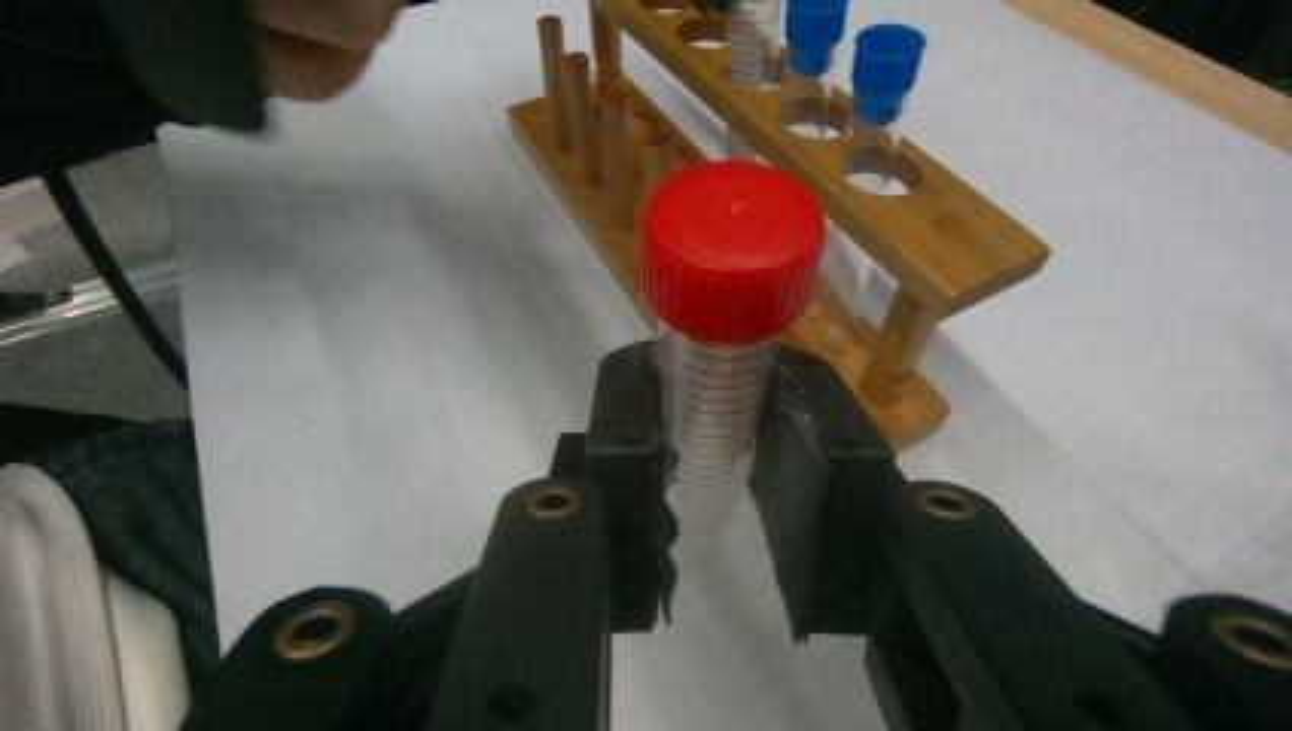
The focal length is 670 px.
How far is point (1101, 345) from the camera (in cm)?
25.6
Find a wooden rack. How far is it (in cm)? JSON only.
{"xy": [607, 156], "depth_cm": 25.1}
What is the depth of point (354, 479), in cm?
22.2
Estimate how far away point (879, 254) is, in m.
0.172
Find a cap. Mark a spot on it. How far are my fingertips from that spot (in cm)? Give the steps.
Where the fingertips would meet: at (697, 403), depth ≈ 11.2 cm
Cap: at (732, 226), depth ≈ 6.4 cm
Forward = object depth − fingertip depth = 6.4 − 11.2 = -4.8 cm
Right of the fingertips ≈ 0.0 cm
Down from the fingertips ≈ -2.0 cm
Distance = √(forward² + right² + down²) = √((-4.8)² + 0.0² + (-2.0)²) = 5.2 cm
